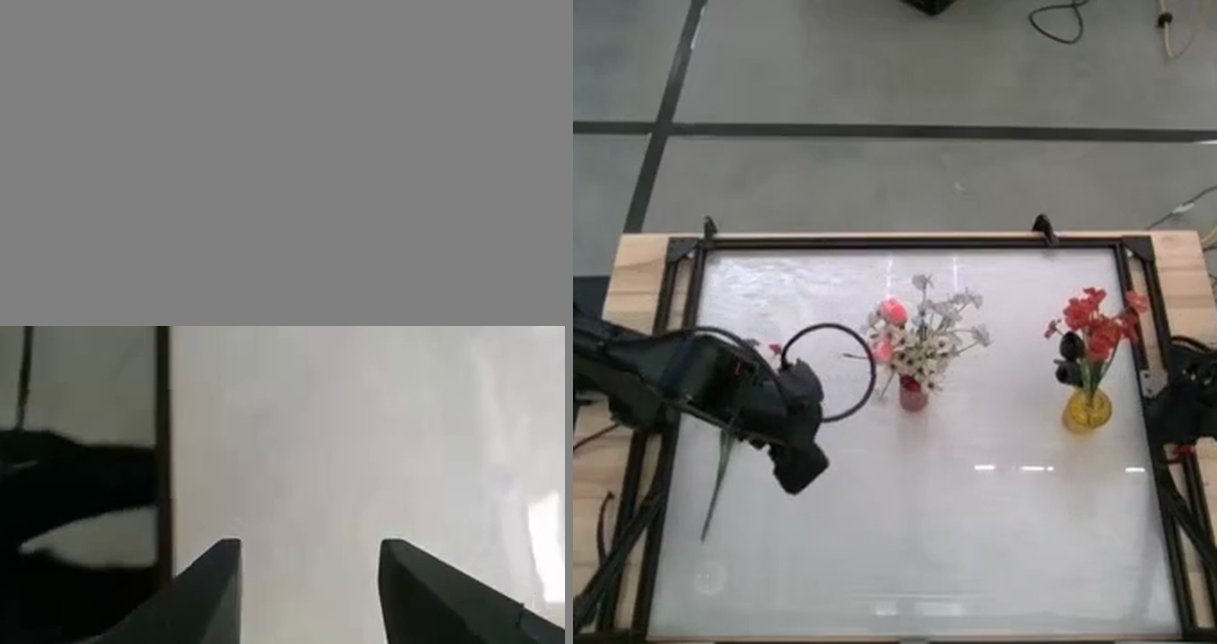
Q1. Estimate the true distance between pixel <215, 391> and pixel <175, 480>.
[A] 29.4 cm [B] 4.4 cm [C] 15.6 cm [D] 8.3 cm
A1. D

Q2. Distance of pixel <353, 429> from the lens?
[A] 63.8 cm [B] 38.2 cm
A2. B

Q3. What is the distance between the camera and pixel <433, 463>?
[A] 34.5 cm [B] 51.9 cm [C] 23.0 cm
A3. A

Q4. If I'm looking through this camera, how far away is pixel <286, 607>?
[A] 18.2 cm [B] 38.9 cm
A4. B

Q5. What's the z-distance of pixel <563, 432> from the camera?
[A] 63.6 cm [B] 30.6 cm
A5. B

